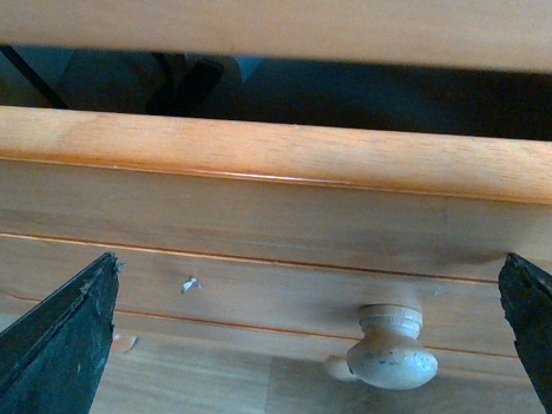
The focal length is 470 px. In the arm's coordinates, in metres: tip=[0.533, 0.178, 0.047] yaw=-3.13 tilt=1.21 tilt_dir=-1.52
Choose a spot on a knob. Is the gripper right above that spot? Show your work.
Knob: at (391, 346)
Going straight down, the gripper lands at: (297, 264)
Offset right in the picture: about 0.022 m
Offset up in the picture: about -0.008 m
Picture right, in the arm's axes = (cos(yaw), sin(yaw)) = (cos(-3.13), sin(-3.13)) = (-1.000, -0.012)
Picture up, in the arm's axes = (-sin(yaw), cos(yaw)) = (0.012, -1.000)
Move = offset right * picture right + offset up * picture up = 0.022 * (-1.000, -0.012) + (-0.008) * (0.012, -1.000) = (-0.022, 0.008) m
New position = tip + move = (0.533, 0.178) + (-0.022, 0.008) = (0.511, 0.186) m
Length of the move = sqrt((-0.022)^2 + 0.008^2) = 0.023 m
Lined up (within 0.02 m)? 0.023 >= 0.02, so no
